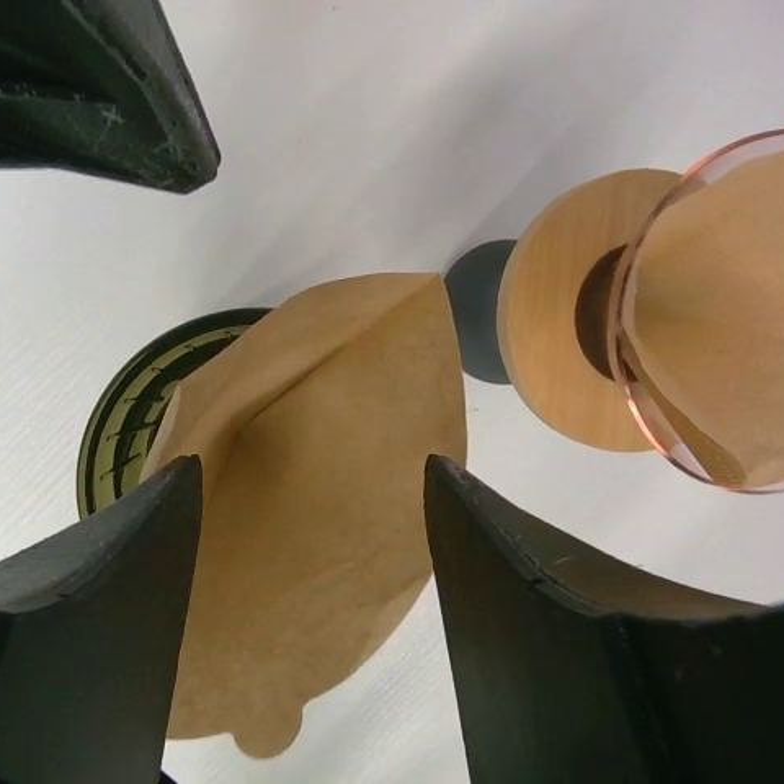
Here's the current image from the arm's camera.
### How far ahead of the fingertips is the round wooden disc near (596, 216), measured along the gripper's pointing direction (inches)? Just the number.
5.7

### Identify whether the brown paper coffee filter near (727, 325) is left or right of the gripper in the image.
right

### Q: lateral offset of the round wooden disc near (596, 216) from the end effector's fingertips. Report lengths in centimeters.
right 11.9

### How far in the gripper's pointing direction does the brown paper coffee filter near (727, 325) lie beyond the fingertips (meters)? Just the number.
0.099

